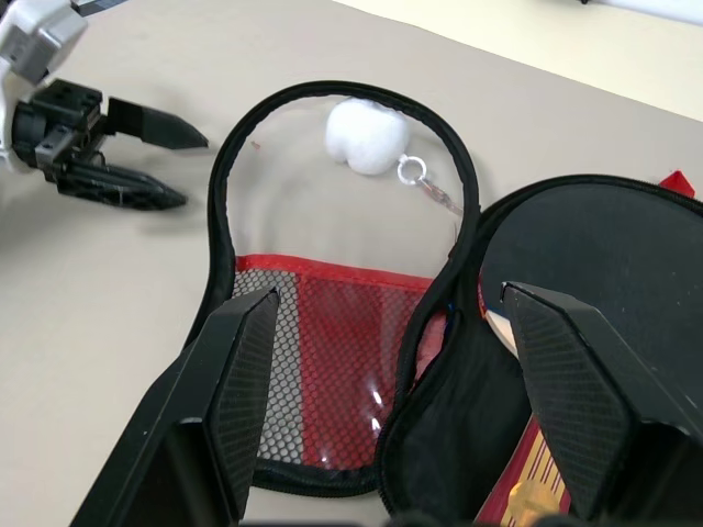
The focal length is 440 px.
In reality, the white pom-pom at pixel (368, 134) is 59 millimeters wide.
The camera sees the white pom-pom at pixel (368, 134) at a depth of 306 millimeters.
